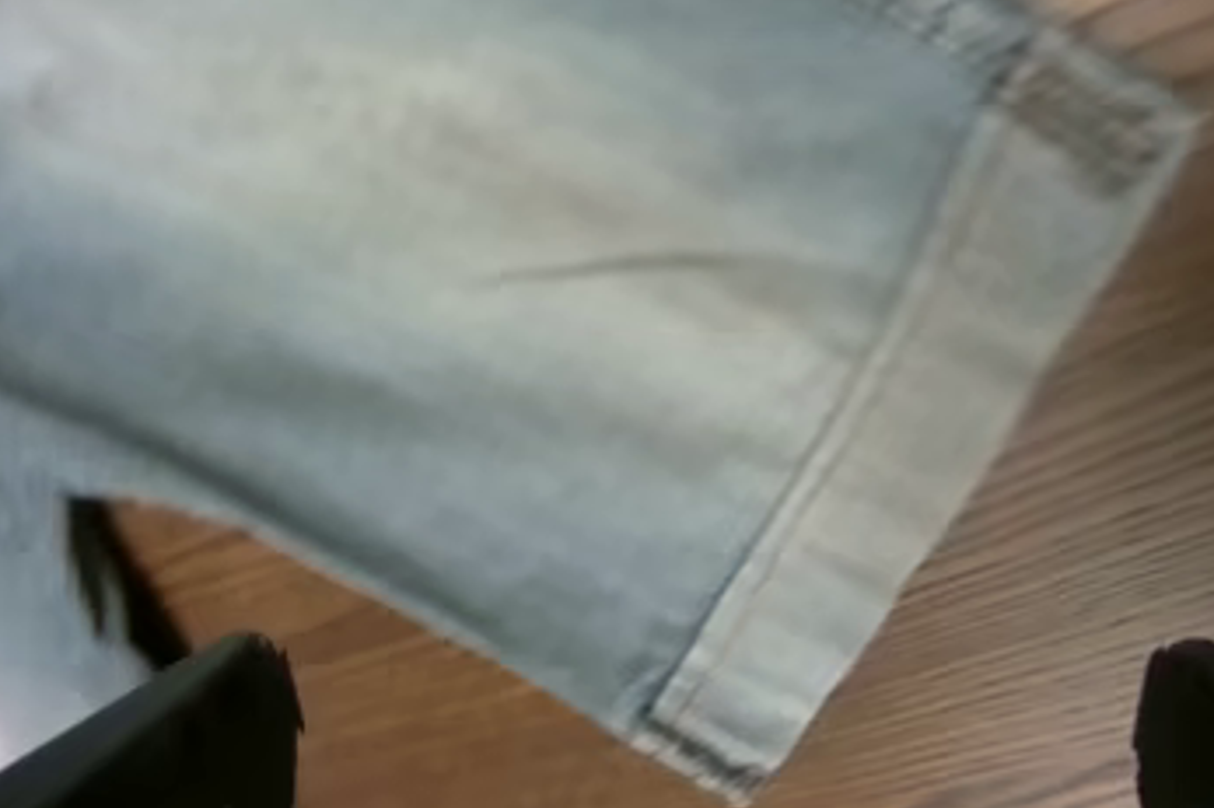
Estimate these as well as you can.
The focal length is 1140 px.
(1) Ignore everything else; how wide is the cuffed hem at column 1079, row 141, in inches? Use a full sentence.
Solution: The breadth of the cuffed hem at column 1079, row 141 is about 1.3 inches.
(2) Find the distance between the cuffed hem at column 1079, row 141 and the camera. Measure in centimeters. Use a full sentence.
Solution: Along the camera's viewing axis, the cuffed hem at column 1079, row 141 is 22.3 centimeters out.
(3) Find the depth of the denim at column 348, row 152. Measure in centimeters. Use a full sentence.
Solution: The denim at column 348, row 152 appears at a camera distance of 28.5 centimeters.
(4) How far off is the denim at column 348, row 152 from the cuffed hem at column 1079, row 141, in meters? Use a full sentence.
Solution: The real-world distance between the cuffed hem at column 1079, row 141 and the denim at column 348, row 152 is approximately 0.175 meters.
